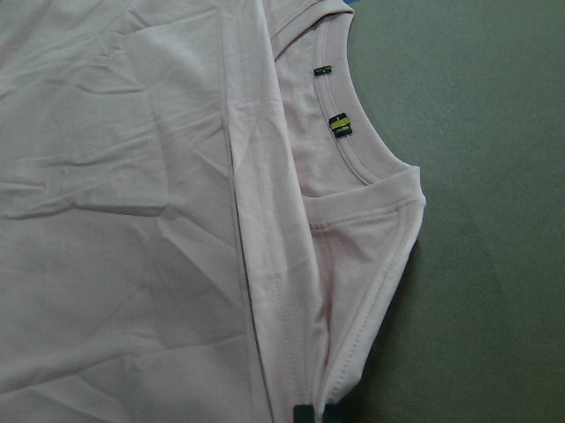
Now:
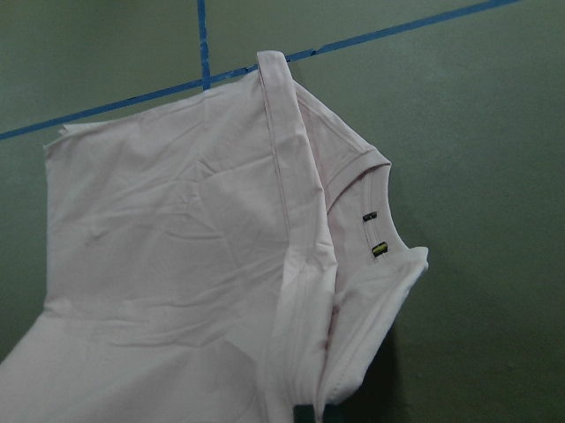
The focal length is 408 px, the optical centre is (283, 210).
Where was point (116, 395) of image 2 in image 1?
out of view
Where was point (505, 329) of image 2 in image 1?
out of view
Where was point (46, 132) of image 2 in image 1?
out of view
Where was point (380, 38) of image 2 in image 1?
out of view
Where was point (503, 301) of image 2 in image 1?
out of view
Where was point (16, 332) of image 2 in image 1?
out of view
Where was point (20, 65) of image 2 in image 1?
out of view
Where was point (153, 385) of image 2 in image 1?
out of view
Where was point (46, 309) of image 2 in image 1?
out of view
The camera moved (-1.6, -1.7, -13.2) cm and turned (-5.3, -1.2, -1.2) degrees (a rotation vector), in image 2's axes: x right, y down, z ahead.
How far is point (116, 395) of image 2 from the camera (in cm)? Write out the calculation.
In image 1: out of view, so can't triangulate
Depth ~ 33.9 cm
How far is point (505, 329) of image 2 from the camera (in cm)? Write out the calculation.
In image 1: out of view, so can't triangulate
Depth ~ 30.6 cm
